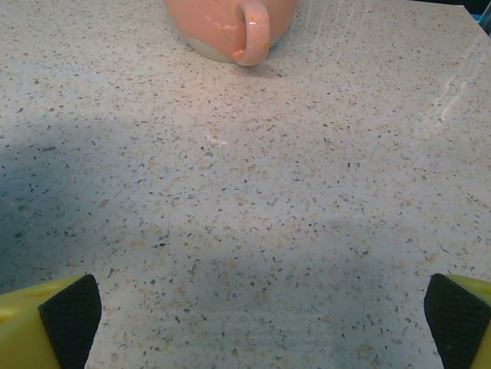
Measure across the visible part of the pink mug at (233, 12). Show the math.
Real span: about 9.6 cm
Edge pixels: (168, 12), (295, 12)
Span in pixels = 295 - 168 = 127 px
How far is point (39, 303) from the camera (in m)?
0.073
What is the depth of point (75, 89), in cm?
25.0
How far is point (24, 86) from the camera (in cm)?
24.7
